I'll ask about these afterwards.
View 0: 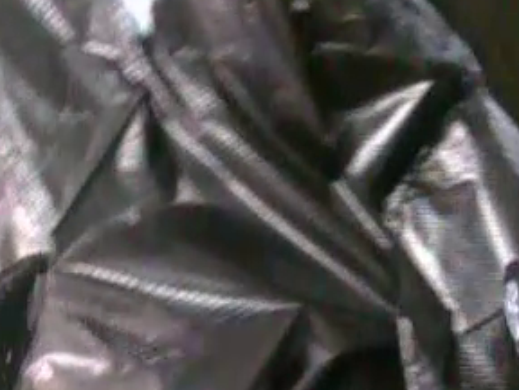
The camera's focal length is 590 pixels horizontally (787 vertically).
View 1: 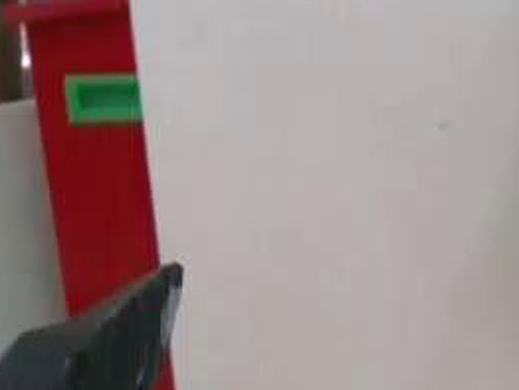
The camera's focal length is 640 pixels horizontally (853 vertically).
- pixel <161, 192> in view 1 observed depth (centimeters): 62.8
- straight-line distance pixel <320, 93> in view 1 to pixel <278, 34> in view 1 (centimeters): 5.2
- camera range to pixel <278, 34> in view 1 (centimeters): 58.0
